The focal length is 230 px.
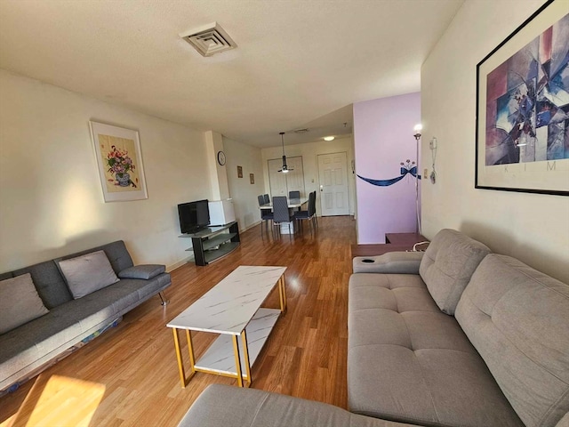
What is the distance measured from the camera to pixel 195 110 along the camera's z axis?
343cm

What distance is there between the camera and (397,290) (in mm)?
1605

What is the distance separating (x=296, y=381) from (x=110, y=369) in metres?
1.35

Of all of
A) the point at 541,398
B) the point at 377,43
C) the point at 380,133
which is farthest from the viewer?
the point at 380,133

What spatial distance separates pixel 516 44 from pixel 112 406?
2934 mm

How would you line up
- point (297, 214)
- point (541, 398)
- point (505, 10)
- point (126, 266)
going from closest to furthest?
point (541, 398) < point (505, 10) < point (126, 266) < point (297, 214)

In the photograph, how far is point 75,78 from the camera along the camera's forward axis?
7.33 feet

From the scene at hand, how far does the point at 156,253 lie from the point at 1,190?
5.80 feet

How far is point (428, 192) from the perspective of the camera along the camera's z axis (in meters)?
2.55

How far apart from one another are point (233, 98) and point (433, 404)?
10.9 ft

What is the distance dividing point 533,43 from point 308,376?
2079mm

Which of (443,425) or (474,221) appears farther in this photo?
(474,221)

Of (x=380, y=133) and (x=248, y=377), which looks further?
(x=380, y=133)

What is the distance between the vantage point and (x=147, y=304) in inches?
103

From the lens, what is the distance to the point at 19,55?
1805 millimetres

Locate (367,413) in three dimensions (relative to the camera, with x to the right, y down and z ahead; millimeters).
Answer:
(285, 683, 804)

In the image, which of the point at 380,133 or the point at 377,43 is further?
the point at 380,133

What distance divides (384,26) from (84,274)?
3.34 metres

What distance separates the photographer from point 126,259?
267 centimetres

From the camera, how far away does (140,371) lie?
1.65 meters

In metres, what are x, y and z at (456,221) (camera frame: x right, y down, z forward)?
(1.41, 0.07, 1.92)

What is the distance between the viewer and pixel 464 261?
49.3 inches

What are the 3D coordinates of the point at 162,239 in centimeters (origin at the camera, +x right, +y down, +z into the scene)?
(-187, 40, 360)
